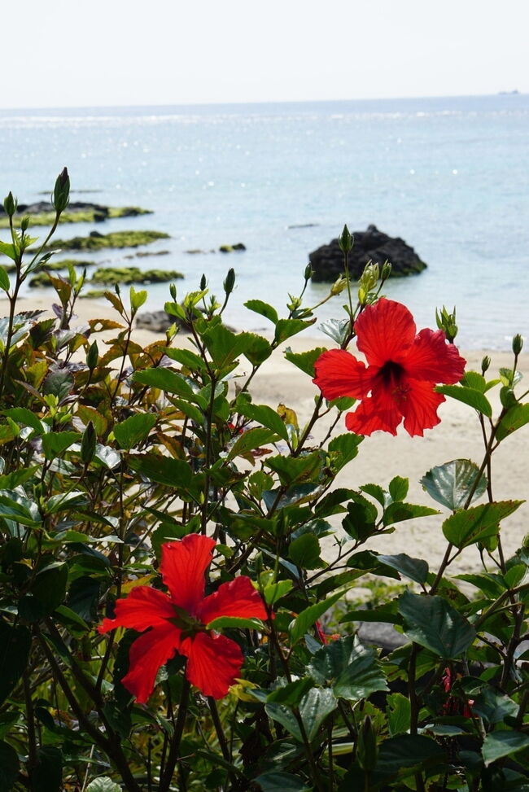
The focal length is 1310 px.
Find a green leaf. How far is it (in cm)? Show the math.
Position in the image: (348, 669)
Opposite edges: (314, 654), (386, 685)
Size in the image = sqrt((386 - 314)^2 + (685 - 654)^2) = 78 px
Physical size: about 5.4 cm
Depth = focal length * physical size / size in the image = 1310 * 5.4 / 78 = 90.7 cm
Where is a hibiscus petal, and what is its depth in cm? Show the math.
Position in the image: (186, 569)
Opposite edges: (182, 607), (191, 533)
Size in the image = sqrt((191 - 182)^2 + (607 - 533)^2) = 75 px
Physical size: about 5.3 cm
Depth = focal length * physical size / size in the image = 1310 * 5.3 / 75 = 92.6 cm
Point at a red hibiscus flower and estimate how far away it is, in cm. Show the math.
Position in the image: (185, 622)
Opposite edges: (144, 702), (214, 542)
Size in the image = sqrt((214 - 144)^2 + (702 - 542)^2) = 175 px
Physical size: about 12.2 cm
Depth = focal length * physical size / size in the image = 1310 * 12.2 / 175 = 91.3 cm
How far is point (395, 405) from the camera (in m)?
0.976
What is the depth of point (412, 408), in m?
0.979
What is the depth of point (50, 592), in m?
0.936
